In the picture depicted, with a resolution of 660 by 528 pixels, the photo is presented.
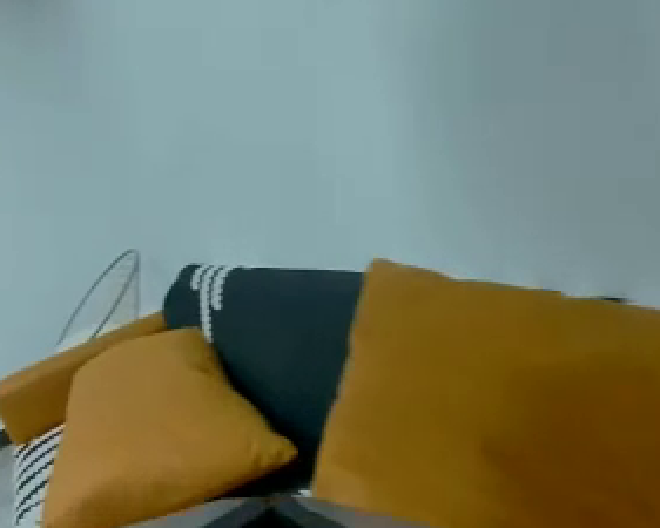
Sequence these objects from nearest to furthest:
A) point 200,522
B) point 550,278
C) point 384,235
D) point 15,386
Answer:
point 200,522
point 550,278
point 384,235
point 15,386

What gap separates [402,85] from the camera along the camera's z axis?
394mm

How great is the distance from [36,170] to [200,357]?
1444 millimetres

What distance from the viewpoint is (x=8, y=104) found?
4.107ft

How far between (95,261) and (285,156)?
4.600 ft

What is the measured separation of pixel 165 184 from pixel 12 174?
3.562ft

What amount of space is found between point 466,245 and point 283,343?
1.112ft

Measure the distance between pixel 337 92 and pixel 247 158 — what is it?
23.9cm

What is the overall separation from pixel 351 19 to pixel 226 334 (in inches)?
24.30

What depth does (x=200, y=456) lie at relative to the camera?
0.43 metres

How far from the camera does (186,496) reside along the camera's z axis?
39.1cm

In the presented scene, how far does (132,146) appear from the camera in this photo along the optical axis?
1.02m

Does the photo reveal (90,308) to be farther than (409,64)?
Yes

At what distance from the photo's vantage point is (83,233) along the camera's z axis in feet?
4.79

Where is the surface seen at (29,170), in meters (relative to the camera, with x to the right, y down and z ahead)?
(-1.374, -0.495, 1.316)

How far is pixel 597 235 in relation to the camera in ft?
0.97

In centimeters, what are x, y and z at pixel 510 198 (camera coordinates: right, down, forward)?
(18.0, -6.8, 34.8)

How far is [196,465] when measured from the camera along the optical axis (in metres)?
0.42

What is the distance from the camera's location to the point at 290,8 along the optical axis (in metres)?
0.46

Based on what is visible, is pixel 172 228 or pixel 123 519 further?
pixel 172 228

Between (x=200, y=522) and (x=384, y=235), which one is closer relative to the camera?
(x=200, y=522)

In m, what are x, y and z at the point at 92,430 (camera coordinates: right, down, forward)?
(-0.382, 0.265, 0.456)

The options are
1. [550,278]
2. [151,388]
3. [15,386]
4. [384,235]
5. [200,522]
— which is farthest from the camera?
[15,386]
